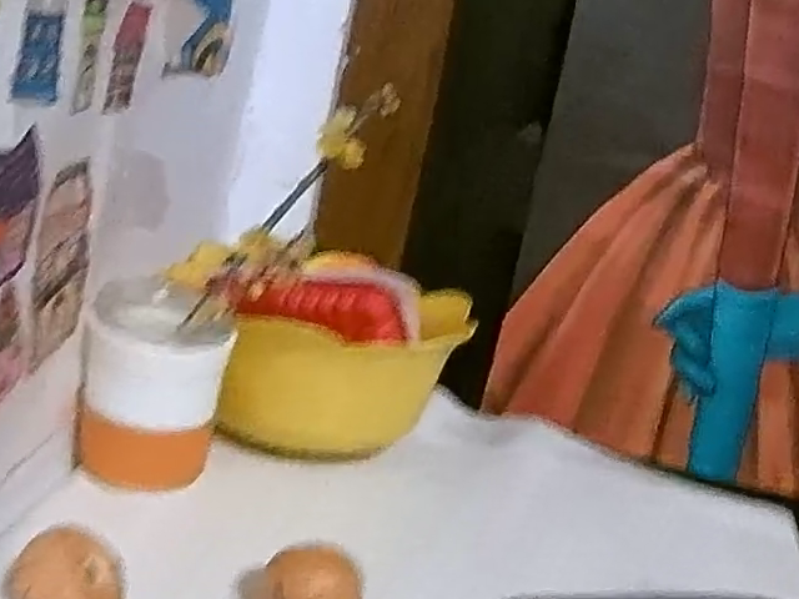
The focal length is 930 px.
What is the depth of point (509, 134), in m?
0.90
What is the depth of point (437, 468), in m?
0.64
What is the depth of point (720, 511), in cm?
66.6
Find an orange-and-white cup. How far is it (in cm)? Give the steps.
Pixel: (151, 367)
Edge pixels: (124, 487), (169, 287)
Apparent size = √((169 − 124)² + (487 − 287)²) = 205 px
Actual size ≈ 11.8 cm
Depth = focal length × actual size ÷ apparent size = 930 × 11.8 ÷ 205 = 53.5 cm
